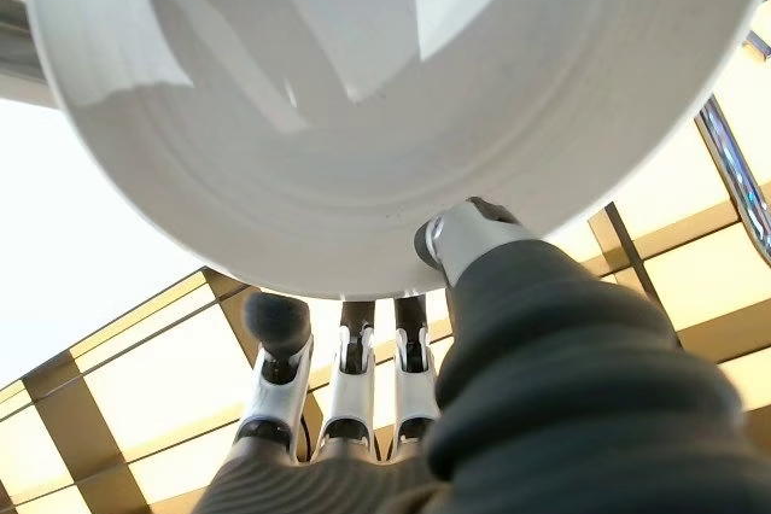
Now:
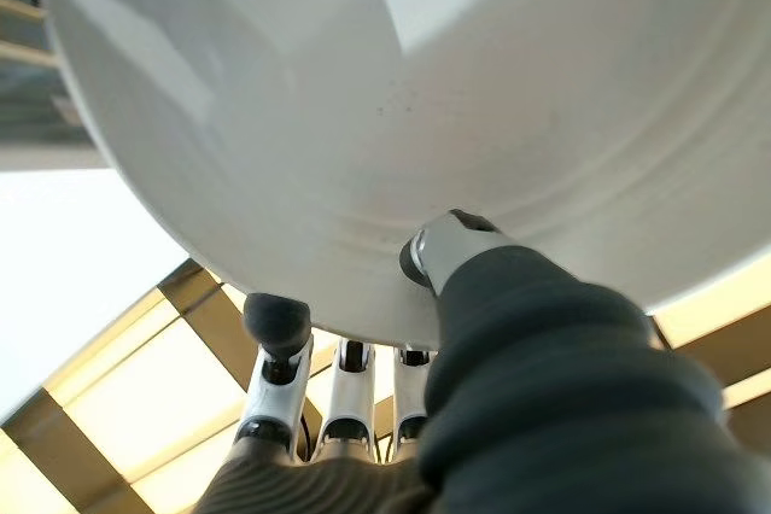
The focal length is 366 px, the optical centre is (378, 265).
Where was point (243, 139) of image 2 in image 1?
[360, 110]
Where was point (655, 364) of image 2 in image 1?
on the gripper
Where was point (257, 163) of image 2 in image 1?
[368, 133]
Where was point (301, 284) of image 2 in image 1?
[392, 244]
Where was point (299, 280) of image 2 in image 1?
[392, 241]
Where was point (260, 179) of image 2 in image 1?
[367, 147]
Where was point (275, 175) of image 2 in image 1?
[381, 147]
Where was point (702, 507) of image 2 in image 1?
on the gripper
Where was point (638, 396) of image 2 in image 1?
on the gripper
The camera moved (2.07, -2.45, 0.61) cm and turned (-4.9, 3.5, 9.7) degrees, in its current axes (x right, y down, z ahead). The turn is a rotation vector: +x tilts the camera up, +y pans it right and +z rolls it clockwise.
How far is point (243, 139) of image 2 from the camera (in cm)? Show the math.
In image 1: (360, 110)
Lens distortion: small
With the camera's turn undone = (360, 110) rotated by (4.9, -3.5, -9.7) degrees = (306, 78)
Shift in x = 306 − 243 = 63 px
Pixels from centre = 306 − 378 = -72 px
Depth = (focal length × move right − pixels from centre × move ahead) / shift = (366 × 2.07 − (-72) × 0.61) / 63 = (757.62 − (-43.92)) / 63 = 801.54 / 63 = 12.7 cm
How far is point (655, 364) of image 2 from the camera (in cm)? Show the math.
In image 1: it moves with the camera, so can't triangulate
Depth by eye ≈ 4.6 cm
